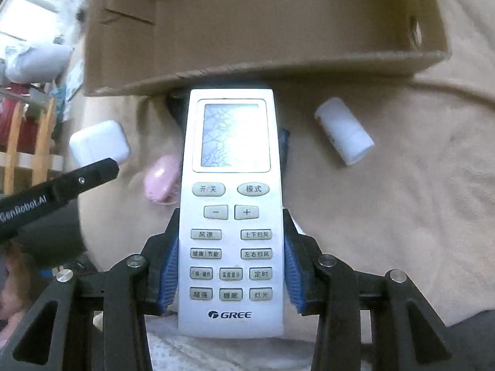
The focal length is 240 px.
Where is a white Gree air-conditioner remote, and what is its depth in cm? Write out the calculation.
Location: (232, 216)
Endpoints: (180, 213), (283, 212)
Size in the image = √((283 - 180)² + (213 - 212)²) = 103 px
Physical size ≈ 4.4 cm
Distance from the camera = focal length × physical size / size in the image = 240 × 4.4 / 103 = 10.3 cm
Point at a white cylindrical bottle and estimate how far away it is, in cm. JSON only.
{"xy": [343, 131], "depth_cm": 15.1}
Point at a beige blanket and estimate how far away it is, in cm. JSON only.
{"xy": [431, 195], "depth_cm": 13.4}
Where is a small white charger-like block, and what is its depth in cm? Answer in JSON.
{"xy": [98, 143], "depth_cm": 16.2}
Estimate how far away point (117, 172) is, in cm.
16.8
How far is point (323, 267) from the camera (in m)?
0.07
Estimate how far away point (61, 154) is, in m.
1.30
